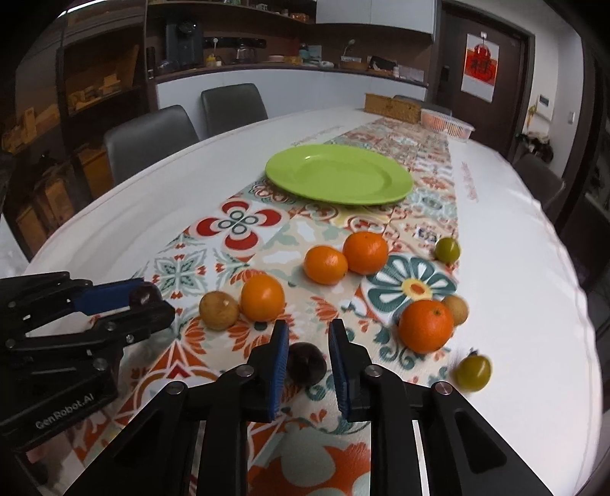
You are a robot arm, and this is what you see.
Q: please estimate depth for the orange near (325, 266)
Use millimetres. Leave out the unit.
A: 179
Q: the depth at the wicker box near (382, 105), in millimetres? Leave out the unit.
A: 854
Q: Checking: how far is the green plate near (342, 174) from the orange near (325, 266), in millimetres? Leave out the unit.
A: 213
